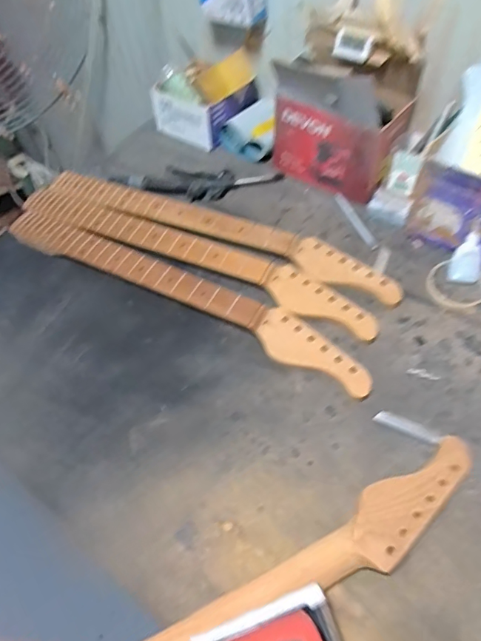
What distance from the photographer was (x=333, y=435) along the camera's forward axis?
0.571 metres

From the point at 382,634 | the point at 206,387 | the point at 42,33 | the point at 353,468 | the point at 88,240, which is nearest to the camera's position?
the point at 382,634

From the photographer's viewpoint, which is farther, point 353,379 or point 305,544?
point 353,379

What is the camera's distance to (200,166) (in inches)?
34.90

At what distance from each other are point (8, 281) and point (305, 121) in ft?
1.840

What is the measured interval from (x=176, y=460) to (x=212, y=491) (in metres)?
0.060

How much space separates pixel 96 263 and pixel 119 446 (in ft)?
0.999

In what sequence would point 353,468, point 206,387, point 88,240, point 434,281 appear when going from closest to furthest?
point 353,468, point 206,387, point 434,281, point 88,240

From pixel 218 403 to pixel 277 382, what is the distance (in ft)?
0.277

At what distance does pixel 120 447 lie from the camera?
579 mm

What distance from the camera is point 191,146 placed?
2.973 ft

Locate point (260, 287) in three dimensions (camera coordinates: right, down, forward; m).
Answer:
(0.030, -0.050, 0.687)

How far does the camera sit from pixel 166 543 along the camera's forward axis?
0.518 metres

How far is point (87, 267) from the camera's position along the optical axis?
734 millimetres

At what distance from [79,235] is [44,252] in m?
0.068

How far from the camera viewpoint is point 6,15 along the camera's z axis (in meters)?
0.927

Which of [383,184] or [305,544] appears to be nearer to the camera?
[305,544]

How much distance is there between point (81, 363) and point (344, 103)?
0.543 metres

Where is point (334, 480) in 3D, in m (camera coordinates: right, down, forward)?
(0.113, 0.193, 0.541)

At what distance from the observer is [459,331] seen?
0.636 meters

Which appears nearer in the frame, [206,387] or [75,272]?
[206,387]

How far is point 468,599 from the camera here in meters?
0.470

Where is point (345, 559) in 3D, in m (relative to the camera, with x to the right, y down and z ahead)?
(0.110, 0.252, 0.473)
